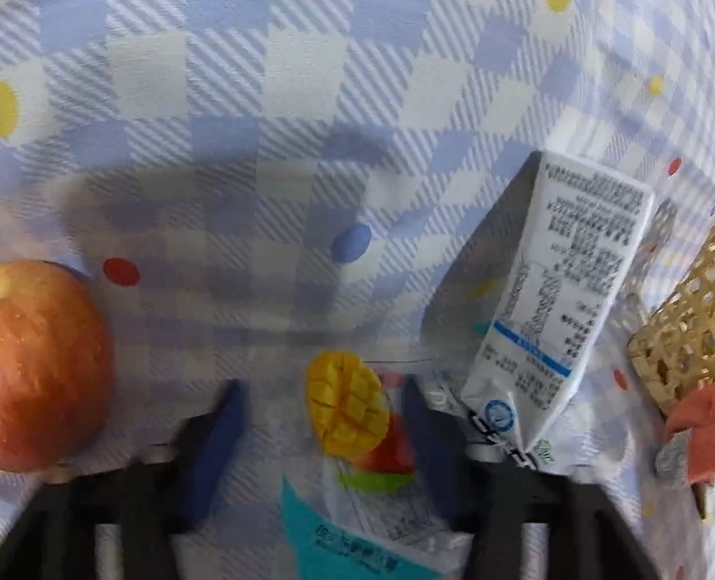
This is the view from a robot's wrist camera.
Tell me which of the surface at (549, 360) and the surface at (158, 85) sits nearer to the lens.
The surface at (158, 85), I think.
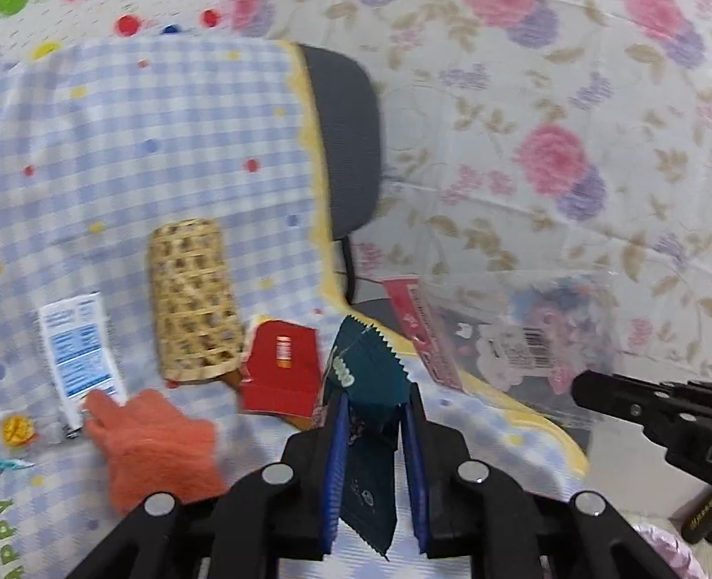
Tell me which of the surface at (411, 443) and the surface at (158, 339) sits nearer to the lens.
The surface at (411, 443), I think.
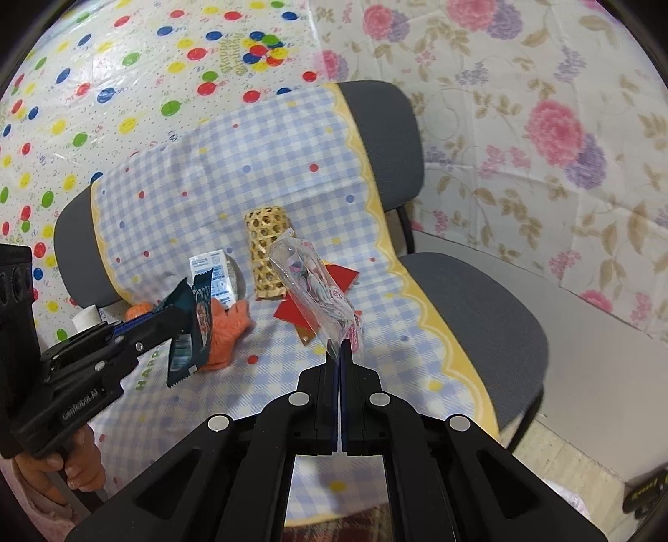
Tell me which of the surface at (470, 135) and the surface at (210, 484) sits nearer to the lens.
The surface at (210, 484), I think.
